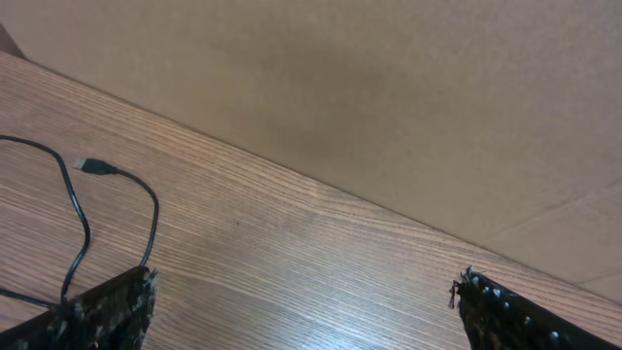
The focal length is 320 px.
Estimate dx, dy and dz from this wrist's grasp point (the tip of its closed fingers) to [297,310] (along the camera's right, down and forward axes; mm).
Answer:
(-15, 115, 252)

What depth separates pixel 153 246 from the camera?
0.351 meters

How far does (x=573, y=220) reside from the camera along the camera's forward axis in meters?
0.329

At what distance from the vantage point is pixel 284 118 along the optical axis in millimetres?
353

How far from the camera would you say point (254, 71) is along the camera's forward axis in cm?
31.1

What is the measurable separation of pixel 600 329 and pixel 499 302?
19.30 inches

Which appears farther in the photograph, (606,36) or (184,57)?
(184,57)

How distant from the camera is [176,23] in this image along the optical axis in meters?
0.296

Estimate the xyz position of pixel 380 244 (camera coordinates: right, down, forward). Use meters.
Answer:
(0.087, 0.088, 0.402)

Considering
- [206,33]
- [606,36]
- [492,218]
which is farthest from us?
[492,218]

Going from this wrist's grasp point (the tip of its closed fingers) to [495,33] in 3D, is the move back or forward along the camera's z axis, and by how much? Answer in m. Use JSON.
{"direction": "forward", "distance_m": 0.114}

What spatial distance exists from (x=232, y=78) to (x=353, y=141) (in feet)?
0.472

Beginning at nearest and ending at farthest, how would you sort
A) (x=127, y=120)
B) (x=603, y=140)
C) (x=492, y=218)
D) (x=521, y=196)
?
(x=603, y=140), (x=521, y=196), (x=492, y=218), (x=127, y=120)

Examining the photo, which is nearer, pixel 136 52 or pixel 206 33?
pixel 206 33

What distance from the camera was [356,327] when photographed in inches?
13.80

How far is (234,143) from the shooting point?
1.404 ft

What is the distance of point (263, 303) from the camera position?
1.130 feet

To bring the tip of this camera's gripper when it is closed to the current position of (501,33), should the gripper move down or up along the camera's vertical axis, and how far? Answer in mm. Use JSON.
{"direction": "up", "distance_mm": 128}

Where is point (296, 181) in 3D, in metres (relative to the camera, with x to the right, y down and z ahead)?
(-0.020, 0.008, 0.422)

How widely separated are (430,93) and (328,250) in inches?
8.51

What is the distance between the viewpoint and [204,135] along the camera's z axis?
0.430 metres

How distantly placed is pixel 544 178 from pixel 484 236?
0.135 m

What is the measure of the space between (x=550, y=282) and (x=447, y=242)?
0.152 meters

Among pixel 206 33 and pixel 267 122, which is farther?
pixel 267 122

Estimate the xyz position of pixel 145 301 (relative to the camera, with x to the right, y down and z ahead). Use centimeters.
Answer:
(-4.8, 3.7, 9.1)

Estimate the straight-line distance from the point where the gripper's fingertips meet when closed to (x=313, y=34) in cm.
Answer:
21.9

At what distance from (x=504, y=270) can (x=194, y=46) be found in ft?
1.523
